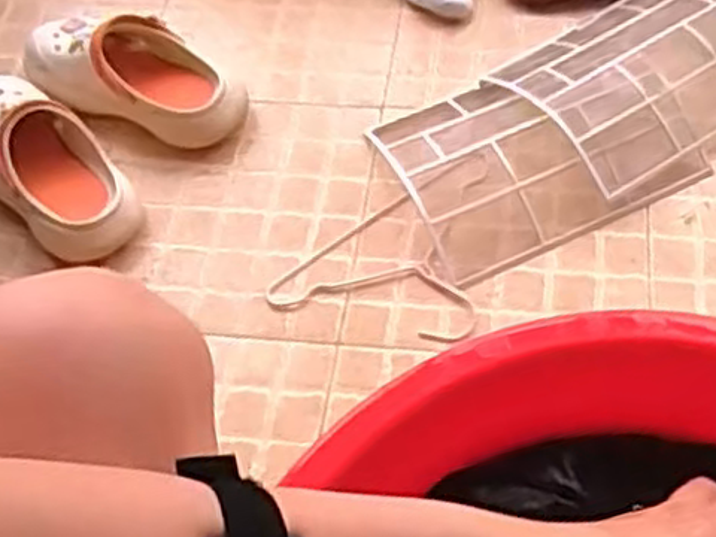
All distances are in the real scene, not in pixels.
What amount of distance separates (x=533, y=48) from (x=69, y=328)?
2.789 feet

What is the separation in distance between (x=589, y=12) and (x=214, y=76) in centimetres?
45.9

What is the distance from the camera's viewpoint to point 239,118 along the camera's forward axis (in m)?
1.133

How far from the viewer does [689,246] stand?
987 mm

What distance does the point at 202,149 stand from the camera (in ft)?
3.684

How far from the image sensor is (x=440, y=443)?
503 millimetres

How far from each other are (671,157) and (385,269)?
0.332 metres

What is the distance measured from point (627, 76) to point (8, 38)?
762mm

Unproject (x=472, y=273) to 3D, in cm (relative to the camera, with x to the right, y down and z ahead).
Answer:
(12.0, 0.5, 101.1)

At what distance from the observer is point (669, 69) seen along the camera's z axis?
103.8 cm

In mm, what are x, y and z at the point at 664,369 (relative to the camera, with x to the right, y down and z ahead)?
(156, 51, 484)

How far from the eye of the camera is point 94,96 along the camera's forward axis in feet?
3.728

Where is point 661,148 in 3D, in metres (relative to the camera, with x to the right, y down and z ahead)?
(0.329, -0.129, 1.015)

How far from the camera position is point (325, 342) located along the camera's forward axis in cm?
98.8

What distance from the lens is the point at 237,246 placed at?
42.02 inches

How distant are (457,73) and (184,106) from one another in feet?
1.039

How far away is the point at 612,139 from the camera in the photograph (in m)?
1.020

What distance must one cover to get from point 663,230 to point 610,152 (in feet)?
0.328
